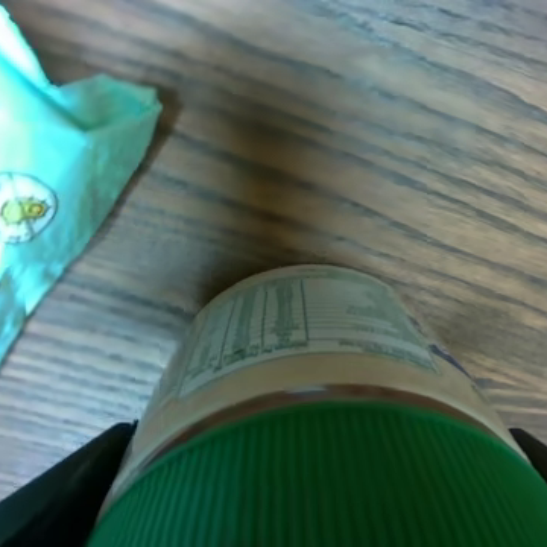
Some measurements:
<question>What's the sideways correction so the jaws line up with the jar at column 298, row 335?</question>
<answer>Something like 0.004m left.</answer>
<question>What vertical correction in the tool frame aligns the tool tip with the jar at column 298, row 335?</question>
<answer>0.031m up in the wrist view.</answer>
